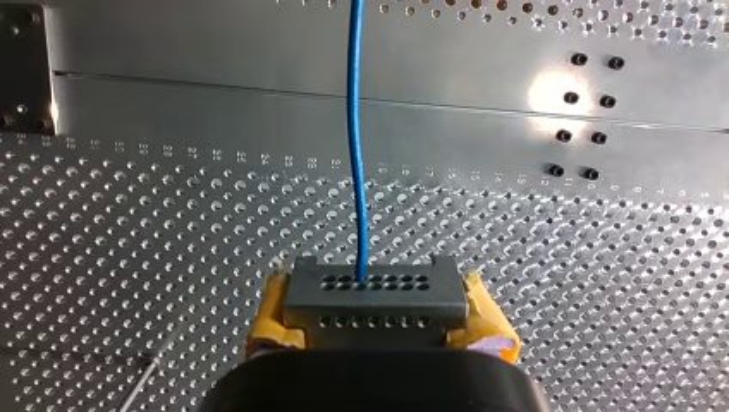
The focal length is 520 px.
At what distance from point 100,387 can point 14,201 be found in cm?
19.3

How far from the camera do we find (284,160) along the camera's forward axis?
1.431ft

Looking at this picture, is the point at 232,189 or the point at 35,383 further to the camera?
the point at 35,383

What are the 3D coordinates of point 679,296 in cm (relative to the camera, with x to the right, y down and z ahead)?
(28.9, 7.0, 48.0)

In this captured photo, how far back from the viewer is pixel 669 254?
467mm

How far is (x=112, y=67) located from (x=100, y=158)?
76mm

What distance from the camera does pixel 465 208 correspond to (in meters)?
0.451

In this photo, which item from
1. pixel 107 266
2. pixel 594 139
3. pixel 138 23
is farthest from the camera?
pixel 107 266

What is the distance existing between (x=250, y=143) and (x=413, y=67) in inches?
5.81

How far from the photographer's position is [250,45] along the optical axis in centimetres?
40.8

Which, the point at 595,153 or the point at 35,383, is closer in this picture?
the point at 595,153

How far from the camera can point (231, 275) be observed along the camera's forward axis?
468 millimetres

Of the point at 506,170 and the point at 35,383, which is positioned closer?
the point at 506,170

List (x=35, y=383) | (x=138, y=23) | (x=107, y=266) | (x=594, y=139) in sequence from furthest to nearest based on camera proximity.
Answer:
(x=35, y=383)
(x=107, y=266)
(x=594, y=139)
(x=138, y=23)

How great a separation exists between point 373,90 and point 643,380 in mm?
383

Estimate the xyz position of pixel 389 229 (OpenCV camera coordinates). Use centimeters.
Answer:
(2.0, 0.8, 45.9)

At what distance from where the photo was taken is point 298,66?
413 millimetres

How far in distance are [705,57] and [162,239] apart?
476 millimetres

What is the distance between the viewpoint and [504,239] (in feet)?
1.511

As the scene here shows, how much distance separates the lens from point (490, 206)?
45.5 centimetres

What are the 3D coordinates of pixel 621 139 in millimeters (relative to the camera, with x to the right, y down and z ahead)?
(213, -67, 434)

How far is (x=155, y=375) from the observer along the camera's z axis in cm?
49.8

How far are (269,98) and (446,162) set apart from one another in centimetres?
15.6
